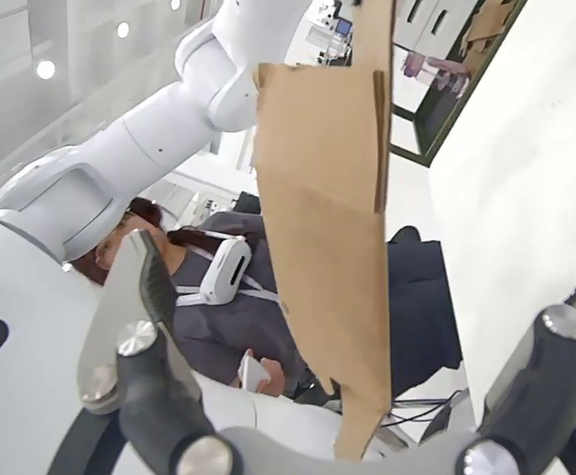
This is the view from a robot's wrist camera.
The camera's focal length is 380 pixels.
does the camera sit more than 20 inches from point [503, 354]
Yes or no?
No.

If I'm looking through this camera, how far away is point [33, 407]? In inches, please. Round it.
14 inches.

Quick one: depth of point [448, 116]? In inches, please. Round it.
40 inches.

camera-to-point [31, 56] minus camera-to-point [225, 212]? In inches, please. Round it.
143 inches.

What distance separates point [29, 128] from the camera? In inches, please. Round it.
203 inches.

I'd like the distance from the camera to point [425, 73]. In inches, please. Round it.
44 inches.

